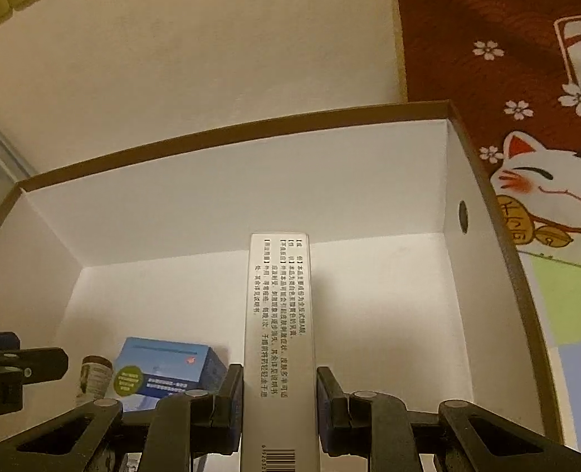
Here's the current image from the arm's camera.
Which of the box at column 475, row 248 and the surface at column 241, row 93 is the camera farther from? The surface at column 241, row 93
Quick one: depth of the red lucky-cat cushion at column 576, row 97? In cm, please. 18.9 cm
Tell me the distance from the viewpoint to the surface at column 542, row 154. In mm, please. 225 mm
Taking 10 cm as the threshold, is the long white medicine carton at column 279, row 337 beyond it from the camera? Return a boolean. True
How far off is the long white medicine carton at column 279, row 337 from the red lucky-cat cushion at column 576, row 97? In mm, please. 211 mm
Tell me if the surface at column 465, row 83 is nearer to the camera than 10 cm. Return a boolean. False
